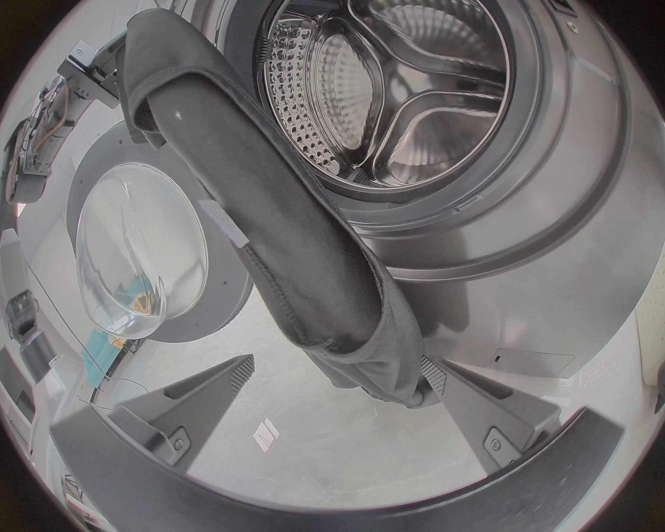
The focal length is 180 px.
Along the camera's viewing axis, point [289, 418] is 0.34 m out.
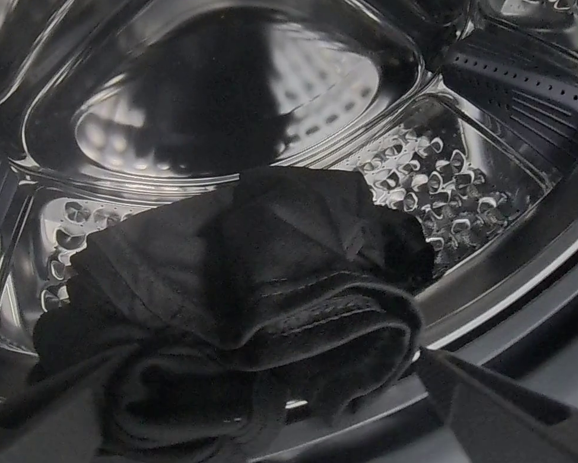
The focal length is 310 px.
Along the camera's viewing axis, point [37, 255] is 0.19 m out.
